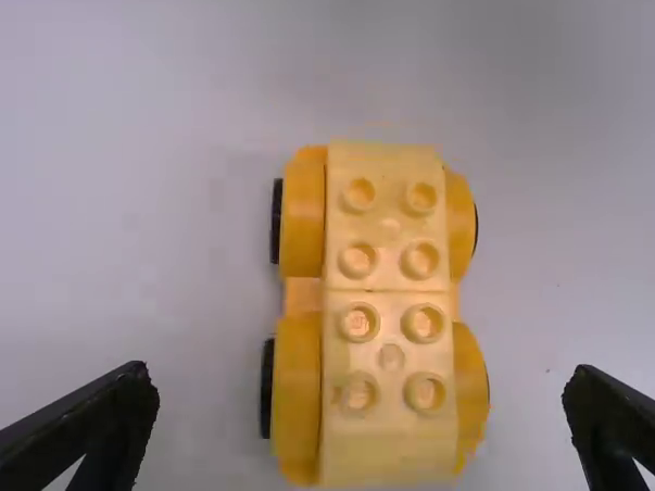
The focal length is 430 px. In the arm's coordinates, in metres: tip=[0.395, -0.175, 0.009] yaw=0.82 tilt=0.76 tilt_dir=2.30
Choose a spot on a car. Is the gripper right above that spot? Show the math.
Car: pixel (389, 327)
Going straight down, the gripper lands at: (359, 388)
Error right in the picture ≈ 0.007 m
Error up in the picture ≈ 0.013 m
Picture right, in the arm's axes = (cos(yaw), sin(yaw)) = (cos(0.82), sin(0.82)) = (0.682, 0.731)
Picture up, in the arm's axes = (-sin(yaw), cos(yaw)) = (-0.731, 0.682)
Move = error right × picture right + error up × picture up = 0.007 × (0.682, 0.731) + 0.013 × (-0.731, 0.682) = (-0.005, 0.014) m
Target = tip + move = (0.395, -0.175) + (-0.005, 0.014) = (0.390, -0.161) m
Distance to move = √((-0.005)² + 0.014²) = 0.015 m
Lined up (within 0.02 m)? 0.015 < 0.02, so yes
